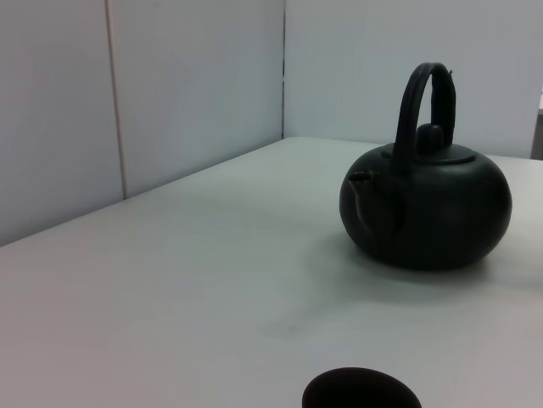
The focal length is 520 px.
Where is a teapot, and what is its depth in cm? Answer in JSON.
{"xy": [428, 205], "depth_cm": 37.3}
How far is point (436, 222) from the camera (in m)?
0.374
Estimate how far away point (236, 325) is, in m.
0.340
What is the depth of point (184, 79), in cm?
66.0
